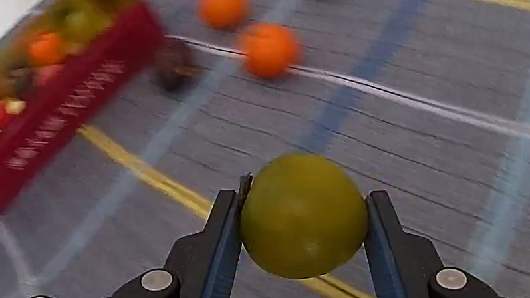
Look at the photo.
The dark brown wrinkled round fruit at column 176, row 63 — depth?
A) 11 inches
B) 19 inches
A
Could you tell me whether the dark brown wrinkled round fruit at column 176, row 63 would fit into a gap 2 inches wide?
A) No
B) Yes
B
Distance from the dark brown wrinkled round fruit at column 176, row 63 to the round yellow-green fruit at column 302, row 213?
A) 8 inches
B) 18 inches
A
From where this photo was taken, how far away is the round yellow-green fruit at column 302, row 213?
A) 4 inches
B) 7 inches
A
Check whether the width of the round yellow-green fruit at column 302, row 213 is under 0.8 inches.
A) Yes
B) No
B
